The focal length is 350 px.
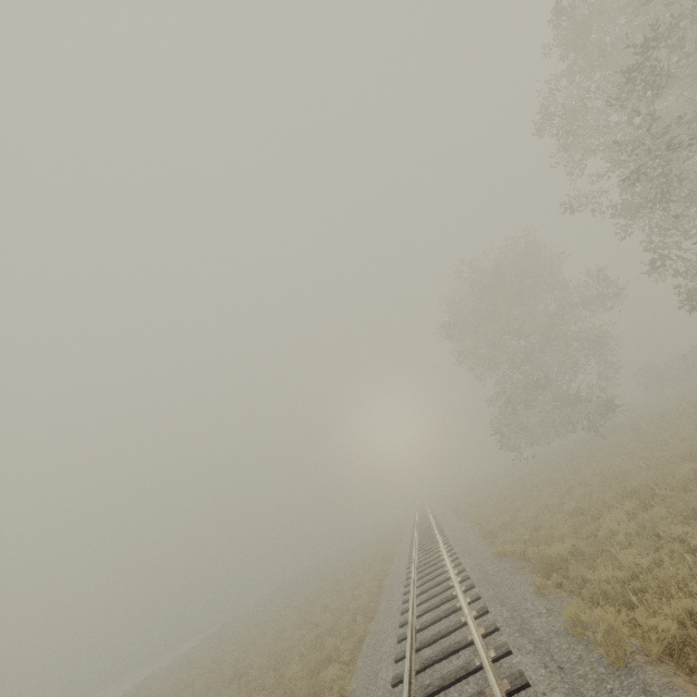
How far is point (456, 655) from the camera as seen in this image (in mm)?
7078

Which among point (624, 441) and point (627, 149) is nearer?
point (627, 149)

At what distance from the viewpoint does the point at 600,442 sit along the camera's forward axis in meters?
25.4

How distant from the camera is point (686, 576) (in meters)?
6.32

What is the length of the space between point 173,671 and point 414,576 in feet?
75.6

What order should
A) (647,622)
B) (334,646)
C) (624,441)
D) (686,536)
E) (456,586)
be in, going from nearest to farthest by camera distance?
(647,622)
(686,536)
(456,586)
(334,646)
(624,441)

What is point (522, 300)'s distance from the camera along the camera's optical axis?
27.0 meters

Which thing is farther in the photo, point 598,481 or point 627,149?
point 598,481

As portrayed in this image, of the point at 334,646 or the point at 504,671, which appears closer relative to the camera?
the point at 504,671

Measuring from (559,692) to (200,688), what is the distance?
788 inches

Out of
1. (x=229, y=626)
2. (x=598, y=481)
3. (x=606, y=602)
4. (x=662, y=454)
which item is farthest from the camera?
(x=229, y=626)

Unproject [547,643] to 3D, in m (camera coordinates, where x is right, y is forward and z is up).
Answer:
(3.55, 6.23, -5.26)

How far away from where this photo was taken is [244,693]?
12.6 m

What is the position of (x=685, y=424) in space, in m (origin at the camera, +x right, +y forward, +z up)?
(15.79, 16.33, -3.55)

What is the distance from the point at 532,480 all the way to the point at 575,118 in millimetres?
22219

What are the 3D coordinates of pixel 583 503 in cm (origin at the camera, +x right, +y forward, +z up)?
(907, 1347, -600)

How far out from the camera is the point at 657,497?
32.4 ft

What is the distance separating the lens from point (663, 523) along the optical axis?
858 cm

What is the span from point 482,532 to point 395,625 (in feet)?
23.3

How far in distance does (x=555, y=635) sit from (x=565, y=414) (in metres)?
21.9

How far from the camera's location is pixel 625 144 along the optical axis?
9.36 metres

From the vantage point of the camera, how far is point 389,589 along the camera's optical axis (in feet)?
52.0

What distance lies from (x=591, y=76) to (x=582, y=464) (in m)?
20.5
